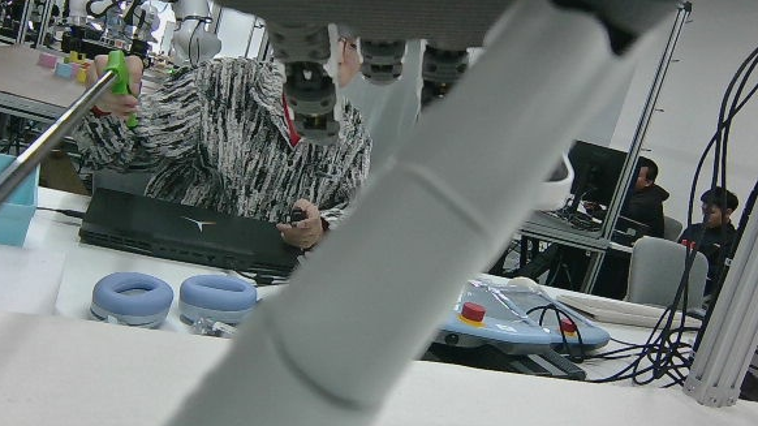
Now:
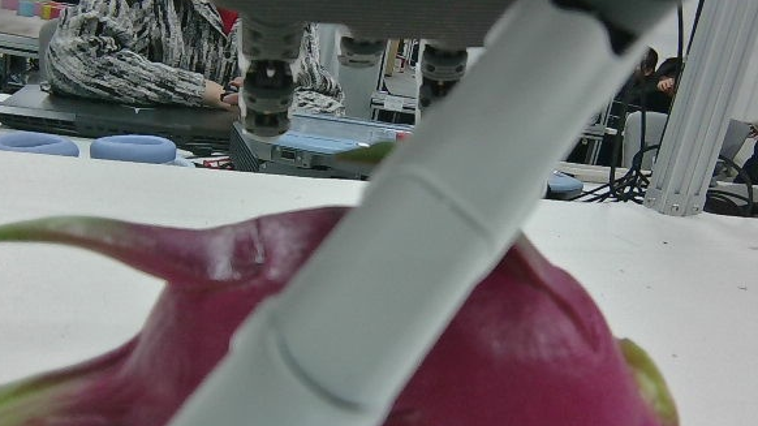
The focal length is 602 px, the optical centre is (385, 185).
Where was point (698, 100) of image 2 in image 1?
[738, 302]
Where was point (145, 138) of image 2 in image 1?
[228, 281]
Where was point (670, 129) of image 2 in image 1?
[709, 323]
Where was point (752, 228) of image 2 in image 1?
out of view
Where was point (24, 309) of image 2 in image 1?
out of view
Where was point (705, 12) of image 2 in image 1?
[747, 224]
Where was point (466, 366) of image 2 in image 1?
out of view
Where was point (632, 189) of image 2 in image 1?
[667, 365]
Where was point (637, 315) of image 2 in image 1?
out of view
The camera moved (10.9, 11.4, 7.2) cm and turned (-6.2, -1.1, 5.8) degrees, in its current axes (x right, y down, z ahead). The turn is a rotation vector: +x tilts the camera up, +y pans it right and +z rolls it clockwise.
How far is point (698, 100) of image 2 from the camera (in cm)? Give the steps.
Match in image 1: (738, 302)
Lens distortion: small
Corrected for the turn = (738, 302) rotated by (6.2, 1.1, -5.8) degrees = (756, 200)
Parallax in y = 200 - 100 = 100 px
Pixels from centre = 200 - 185 = 15 px
Depth = (focal length * move down - pixels from centre * move ahead) / parallax = (602 * 11.4 - 15 * 7.2) / 100 = (6862.8 - 108) / 100 = 6754.8 / 100 = 67.5 cm
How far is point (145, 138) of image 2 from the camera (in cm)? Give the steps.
Match in image 1: (228, 281)
Lens distortion: small
Corrected for the turn = (228, 281) rotated by (6.2, 1.1, -5.8) degrees = (249, 229)
Parallax in x = 249 - 145 = 104 px
Pixels from centre = 249 - 385 = -136 px
Depth = (focal length * move right - pixels from centre * move ahead) / parallax = (602 * 10.9 - (-136) * 7.2) / 104 = (6561.8 - (-979.2)) / 104 = 7541 / 104 = 72.5 cm
